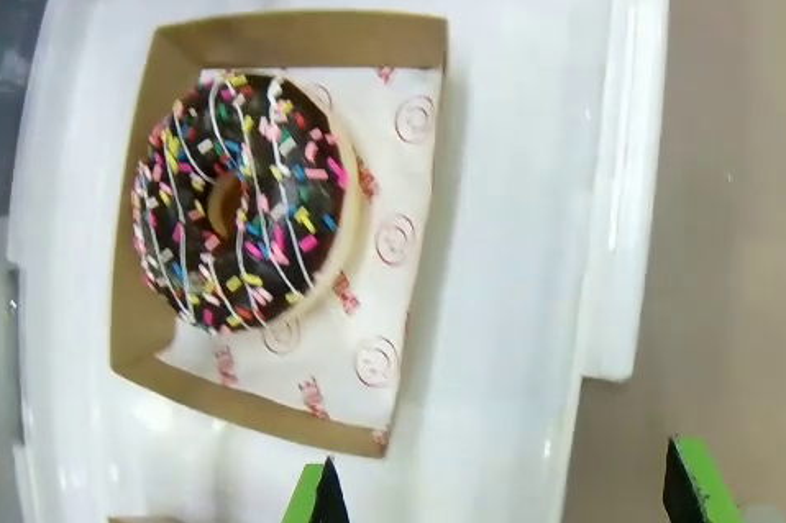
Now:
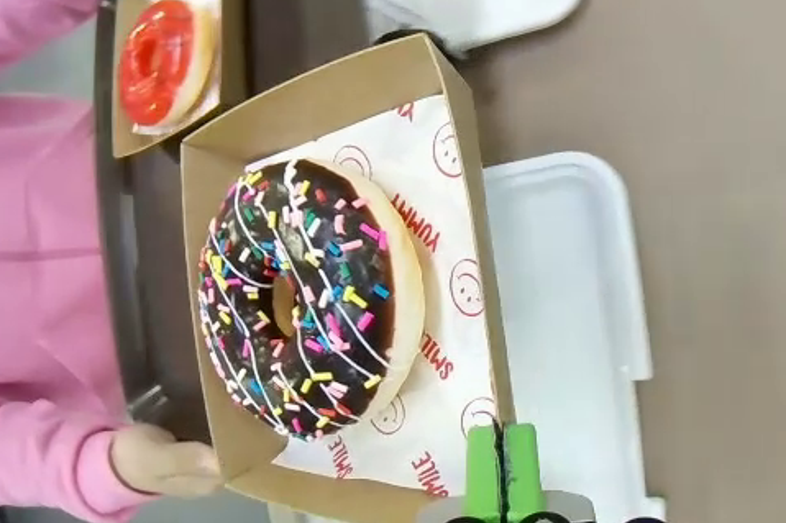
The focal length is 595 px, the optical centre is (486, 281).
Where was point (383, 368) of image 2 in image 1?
moved
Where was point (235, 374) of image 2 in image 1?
moved
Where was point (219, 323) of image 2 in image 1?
moved
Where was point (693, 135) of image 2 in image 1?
out of view
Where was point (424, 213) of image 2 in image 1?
moved
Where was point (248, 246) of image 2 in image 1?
moved
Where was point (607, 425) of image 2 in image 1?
[496, 461]
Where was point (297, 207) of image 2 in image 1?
moved
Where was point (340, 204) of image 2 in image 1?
moved
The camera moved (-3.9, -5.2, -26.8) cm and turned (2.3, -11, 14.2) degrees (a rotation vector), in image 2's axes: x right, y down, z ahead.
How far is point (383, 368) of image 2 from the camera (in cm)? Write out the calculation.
Same point in image 1: it moved, so can't triangulate
Depth by eye: about 17.2 cm
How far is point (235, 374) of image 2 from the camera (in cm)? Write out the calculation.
Same point in image 1: it moved, so can't triangulate
Depth by eye: about 18.8 cm
